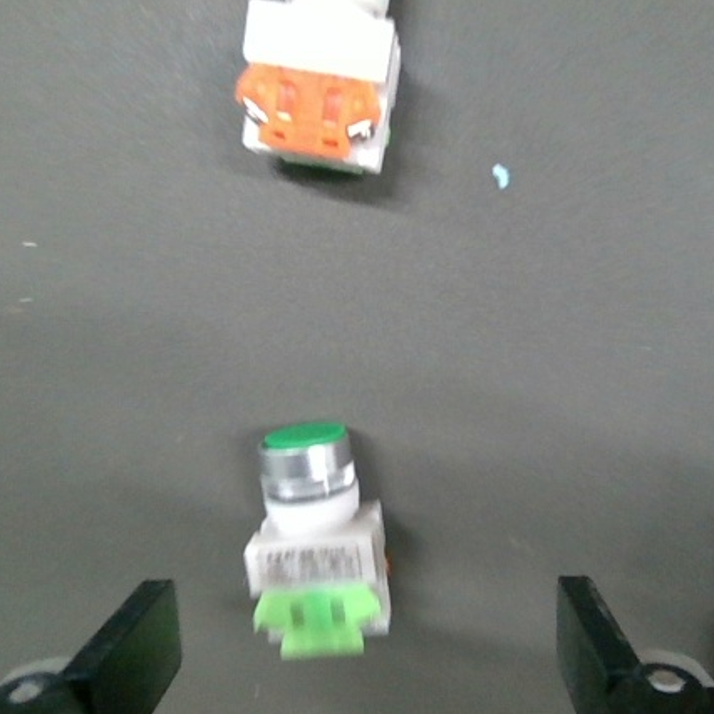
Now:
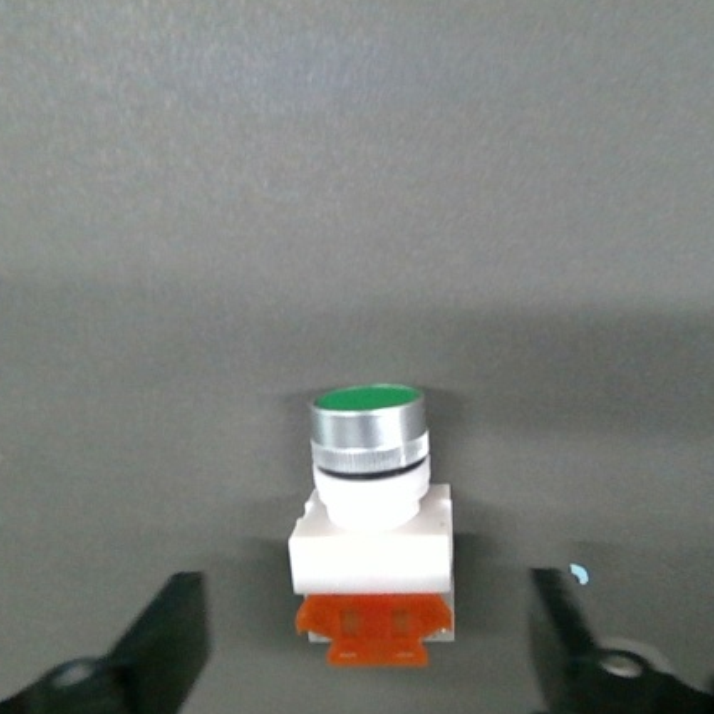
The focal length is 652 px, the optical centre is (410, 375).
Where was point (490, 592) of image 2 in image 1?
[422, 184]
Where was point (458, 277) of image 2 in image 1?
out of view
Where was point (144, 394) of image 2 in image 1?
out of view
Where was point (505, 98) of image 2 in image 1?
out of view
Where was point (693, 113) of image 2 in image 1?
out of view
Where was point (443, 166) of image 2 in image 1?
out of view
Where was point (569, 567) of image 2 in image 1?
[499, 170]
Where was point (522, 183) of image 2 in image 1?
out of view
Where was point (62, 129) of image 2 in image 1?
out of view
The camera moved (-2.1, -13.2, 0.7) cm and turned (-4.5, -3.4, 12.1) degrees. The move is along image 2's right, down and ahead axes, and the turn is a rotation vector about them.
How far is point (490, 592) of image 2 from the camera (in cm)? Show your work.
Match in image 1: (422, 184)
Lens distortion: small
Corrected for the turn = (422, 184) rotated by (4.5, 3.4, -12.1) degrees = (414, 125)
Shift in y = 125 - 592 = -467 px
Pixels from centre = 125 - 375 = -250 px
Depth = (focal length · move down - pixels from centre · move ahead) / shift = (652 · (-13.2) - (-250) · 0.7) / (-467) = (-8606.4 - (-175)) / (-467) = -8431.4 / (-467) = 18.1 cm
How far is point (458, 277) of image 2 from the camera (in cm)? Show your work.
Match in image 1: out of view, so can't triangulate
Estimated depth ≈ 15.7 cm
